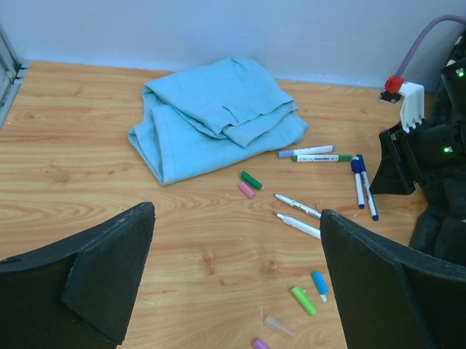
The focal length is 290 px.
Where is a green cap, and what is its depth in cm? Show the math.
Position in the image: (296, 291)
Edges: (294, 287), (314, 313)
Span in pixels = √((314 − 294)² + (313 − 287)²) = 33 px
Real span ≈ 4.2 cm
Distance from the camera = focal length × real span / span in pixels = 290 × 4.2 / 33 = 36.9 cm
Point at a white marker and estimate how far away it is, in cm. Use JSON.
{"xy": [328, 148], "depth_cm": 55.0}
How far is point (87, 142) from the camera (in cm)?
47.2
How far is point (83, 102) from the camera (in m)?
0.519
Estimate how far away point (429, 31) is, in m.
0.634
